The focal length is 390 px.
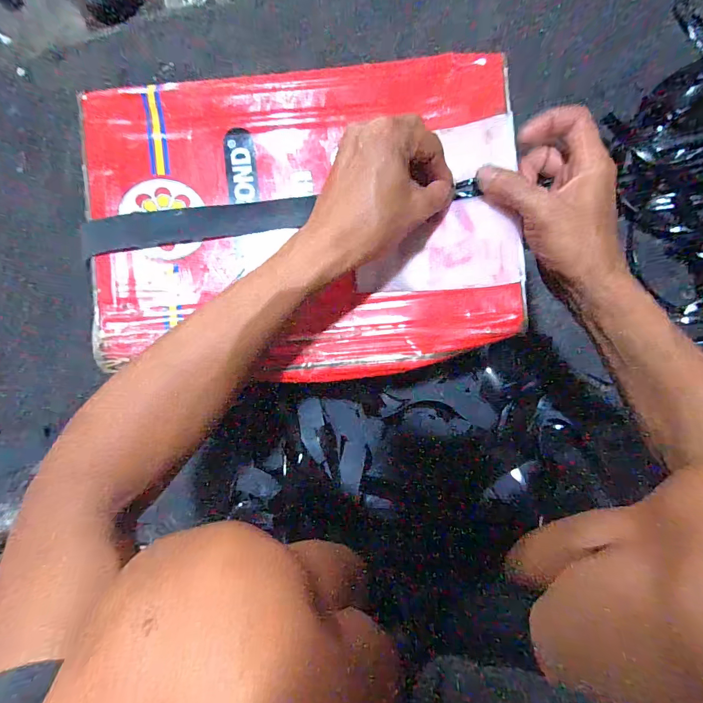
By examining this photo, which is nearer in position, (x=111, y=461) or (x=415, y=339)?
(x=111, y=461)

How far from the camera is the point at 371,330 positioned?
13.30 inches

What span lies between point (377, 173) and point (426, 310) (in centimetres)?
12.0

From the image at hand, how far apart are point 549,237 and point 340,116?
7.74 inches

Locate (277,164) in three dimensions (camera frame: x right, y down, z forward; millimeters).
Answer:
(-64, -161, 332)

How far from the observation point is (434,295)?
1.057 ft

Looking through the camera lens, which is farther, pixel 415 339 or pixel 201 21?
pixel 201 21

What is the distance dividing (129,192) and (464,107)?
28.5cm

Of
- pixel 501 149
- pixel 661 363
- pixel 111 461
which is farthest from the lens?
pixel 501 149

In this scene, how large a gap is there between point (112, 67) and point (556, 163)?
0.64m

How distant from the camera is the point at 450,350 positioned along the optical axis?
1.070 feet

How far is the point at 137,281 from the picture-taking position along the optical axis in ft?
1.03

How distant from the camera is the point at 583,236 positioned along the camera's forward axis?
264 mm

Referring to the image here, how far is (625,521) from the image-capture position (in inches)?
8.05

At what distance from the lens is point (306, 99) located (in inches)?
12.78

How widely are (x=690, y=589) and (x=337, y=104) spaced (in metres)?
0.39

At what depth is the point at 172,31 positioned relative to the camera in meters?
0.57

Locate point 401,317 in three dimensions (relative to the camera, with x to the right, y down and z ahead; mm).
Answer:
(43, -30, 332)

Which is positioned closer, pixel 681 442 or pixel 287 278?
pixel 287 278

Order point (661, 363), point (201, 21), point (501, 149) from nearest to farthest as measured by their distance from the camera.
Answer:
point (661, 363)
point (501, 149)
point (201, 21)

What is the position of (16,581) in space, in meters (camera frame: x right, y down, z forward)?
(-0.170, 0.117, 0.196)

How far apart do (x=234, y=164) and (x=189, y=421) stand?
0.728 feet

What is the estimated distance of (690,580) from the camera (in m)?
0.18
